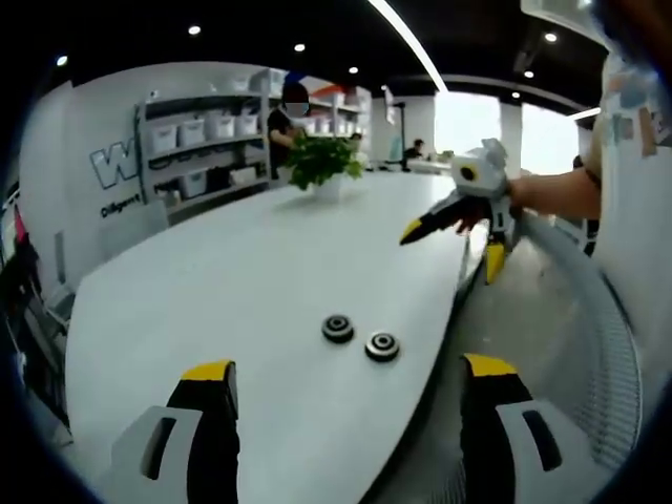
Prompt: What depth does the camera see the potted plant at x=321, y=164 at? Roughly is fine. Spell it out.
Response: eighty-five centimetres

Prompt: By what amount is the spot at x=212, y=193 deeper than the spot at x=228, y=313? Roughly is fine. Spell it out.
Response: one hundred fifty-seven centimetres

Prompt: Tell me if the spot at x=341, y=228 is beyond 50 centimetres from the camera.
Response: yes

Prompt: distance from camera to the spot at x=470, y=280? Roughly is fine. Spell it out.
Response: thirty-six centimetres

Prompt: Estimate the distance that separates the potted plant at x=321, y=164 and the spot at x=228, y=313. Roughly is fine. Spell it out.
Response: seventy-one centimetres

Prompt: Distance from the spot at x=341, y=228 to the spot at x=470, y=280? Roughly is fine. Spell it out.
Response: forty-one centimetres

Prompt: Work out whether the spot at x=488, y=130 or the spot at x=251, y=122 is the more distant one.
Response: the spot at x=488, y=130

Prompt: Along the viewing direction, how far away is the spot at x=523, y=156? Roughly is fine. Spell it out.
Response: three hundred thirty-seven centimetres

